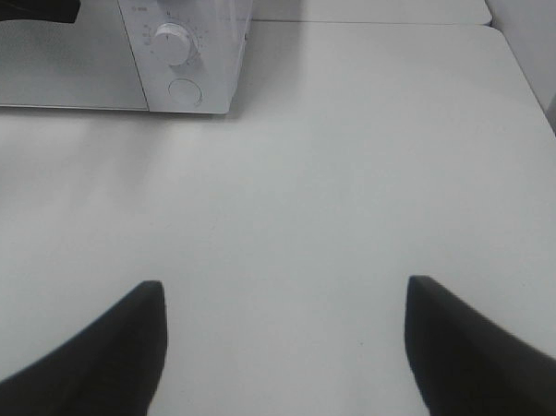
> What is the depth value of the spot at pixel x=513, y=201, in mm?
I'd estimate 455 millimetres.
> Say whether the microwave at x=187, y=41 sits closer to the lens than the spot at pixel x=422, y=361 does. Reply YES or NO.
NO
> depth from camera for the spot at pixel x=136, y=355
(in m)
Looks like 0.094 metres.
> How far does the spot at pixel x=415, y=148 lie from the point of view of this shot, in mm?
Looks like 505 millimetres.
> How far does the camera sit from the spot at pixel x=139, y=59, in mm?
It's roughly 474 millimetres from the lens.
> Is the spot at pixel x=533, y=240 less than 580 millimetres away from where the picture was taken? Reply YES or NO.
YES
